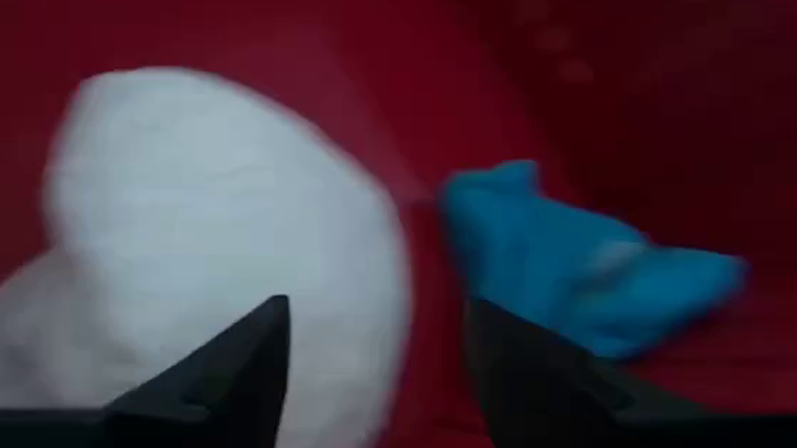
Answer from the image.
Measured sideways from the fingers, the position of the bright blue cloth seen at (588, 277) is one hundred twenty-nine millimetres right.
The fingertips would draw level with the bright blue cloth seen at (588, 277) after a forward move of one hundred forty-six millimetres.
